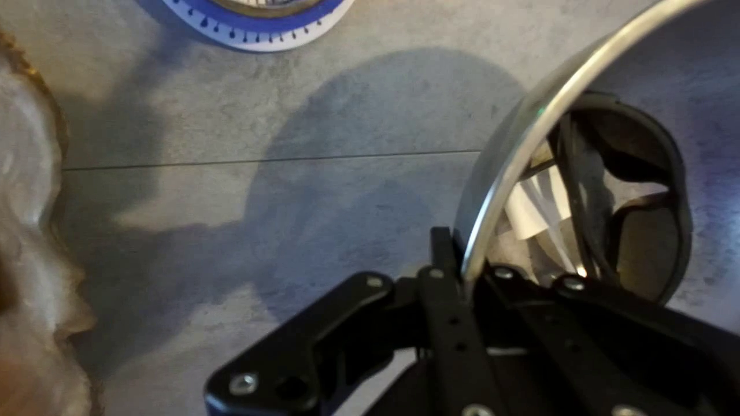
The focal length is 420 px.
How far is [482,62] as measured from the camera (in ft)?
0.805

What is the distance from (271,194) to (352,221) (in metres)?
0.053

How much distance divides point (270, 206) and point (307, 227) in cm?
2.7

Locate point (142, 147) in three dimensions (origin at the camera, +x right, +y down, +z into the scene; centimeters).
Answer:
(-11.5, -3.1, 21.2)

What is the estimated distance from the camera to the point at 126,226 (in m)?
0.226

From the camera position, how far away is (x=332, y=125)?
235 millimetres

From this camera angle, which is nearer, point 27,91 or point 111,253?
point 27,91

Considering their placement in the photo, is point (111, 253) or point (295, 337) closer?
point (295, 337)

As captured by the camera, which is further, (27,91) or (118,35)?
(118,35)

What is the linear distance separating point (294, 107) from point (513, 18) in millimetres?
133

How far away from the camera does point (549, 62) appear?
0.846ft

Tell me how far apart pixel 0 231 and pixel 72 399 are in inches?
3.52

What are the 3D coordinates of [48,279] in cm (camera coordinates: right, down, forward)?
(-14.3, 3.1, 18.8)

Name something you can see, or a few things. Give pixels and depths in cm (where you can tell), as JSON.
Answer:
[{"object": "blue-and-white dish", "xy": [262, 26], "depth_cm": 19.6}, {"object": "glasses", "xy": [648, 242]}, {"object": "brown wooden tray", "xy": [31, 230], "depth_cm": 17.6}, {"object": "silver bowl", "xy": [538, 125], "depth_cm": 12.3}]

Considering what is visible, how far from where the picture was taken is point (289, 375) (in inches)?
3.44

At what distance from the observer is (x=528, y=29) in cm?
24.5

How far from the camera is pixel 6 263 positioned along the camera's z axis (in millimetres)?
198

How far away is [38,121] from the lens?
0.516 ft
